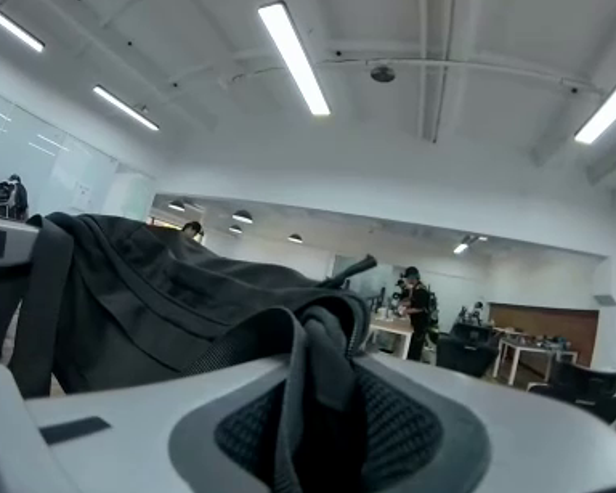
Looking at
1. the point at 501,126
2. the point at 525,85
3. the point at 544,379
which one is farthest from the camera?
the point at 544,379

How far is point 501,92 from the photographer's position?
1876 mm

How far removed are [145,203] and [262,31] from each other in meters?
4.191

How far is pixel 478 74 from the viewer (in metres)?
1.818

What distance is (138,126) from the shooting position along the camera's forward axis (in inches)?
155.12

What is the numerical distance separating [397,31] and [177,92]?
370.3 cm

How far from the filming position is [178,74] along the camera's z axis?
3274 millimetres

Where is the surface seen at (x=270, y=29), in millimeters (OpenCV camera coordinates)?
(-320, -1551, 1382)

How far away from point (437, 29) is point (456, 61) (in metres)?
0.606

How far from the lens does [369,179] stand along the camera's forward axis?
10.757ft

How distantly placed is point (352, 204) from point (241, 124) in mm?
2849

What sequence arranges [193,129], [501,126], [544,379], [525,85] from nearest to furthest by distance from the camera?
[525,85]
[501,126]
[544,379]
[193,129]

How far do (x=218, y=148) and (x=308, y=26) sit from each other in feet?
9.875

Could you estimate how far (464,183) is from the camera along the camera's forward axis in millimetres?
2782

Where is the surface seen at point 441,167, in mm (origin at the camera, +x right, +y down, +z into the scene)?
(1845, -1093, 2930)

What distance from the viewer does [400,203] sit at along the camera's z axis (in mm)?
3065

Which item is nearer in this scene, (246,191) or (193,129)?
(246,191)

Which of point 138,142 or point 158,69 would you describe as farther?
point 138,142

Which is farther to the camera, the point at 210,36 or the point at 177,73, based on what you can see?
the point at 177,73

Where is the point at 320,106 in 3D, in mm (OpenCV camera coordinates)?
(93, -1372, 2161)

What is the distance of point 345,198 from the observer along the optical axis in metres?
3.358

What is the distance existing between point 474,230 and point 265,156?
3.449 m

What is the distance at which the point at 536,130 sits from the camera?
6.894ft
